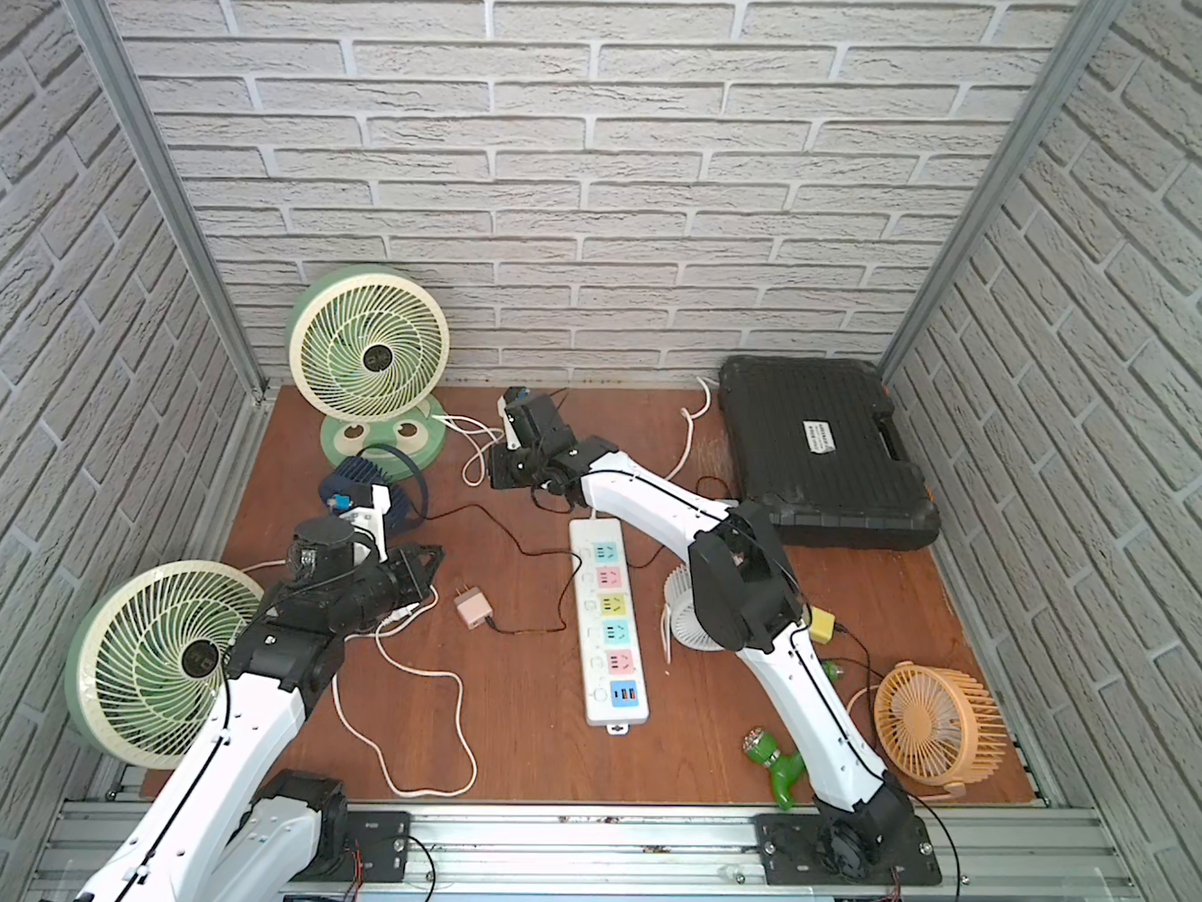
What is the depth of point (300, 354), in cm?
89.5
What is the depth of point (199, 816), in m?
0.450
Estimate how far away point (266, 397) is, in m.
1.241
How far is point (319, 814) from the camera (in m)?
0.644
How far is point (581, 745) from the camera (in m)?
0.832
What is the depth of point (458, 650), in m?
0.913
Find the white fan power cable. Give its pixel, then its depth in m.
(468, 466), 1.107 m
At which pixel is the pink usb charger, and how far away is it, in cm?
(472, 604), 92.7 cm
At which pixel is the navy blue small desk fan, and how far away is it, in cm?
(353, 478), 93.6 cm
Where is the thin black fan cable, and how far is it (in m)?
(454, 511), 1.014 m
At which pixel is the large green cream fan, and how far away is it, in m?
(146, 659), 0.722 m
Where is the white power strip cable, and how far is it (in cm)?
(696, 416), 118.2 cm
